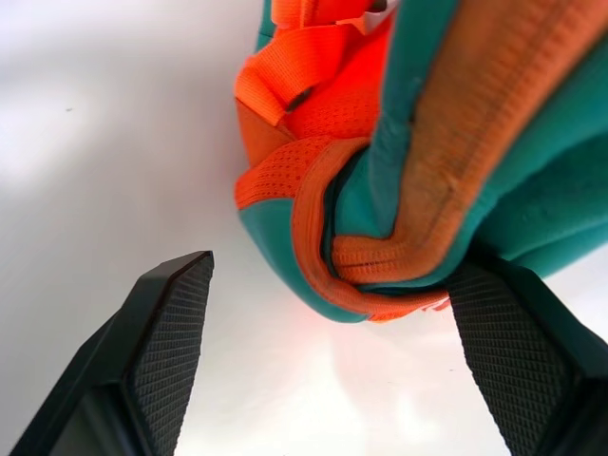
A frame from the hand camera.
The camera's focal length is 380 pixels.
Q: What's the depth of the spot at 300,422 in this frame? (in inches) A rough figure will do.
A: About 6 inches.
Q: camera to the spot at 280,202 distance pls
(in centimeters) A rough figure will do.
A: About 10 centimeters.
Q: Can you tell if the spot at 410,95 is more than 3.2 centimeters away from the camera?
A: Yes.
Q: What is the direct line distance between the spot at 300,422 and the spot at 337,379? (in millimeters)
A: About 22 millimeters.
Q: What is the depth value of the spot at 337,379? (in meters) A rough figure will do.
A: About 0.15 meters.
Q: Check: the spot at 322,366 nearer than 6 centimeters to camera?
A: No.
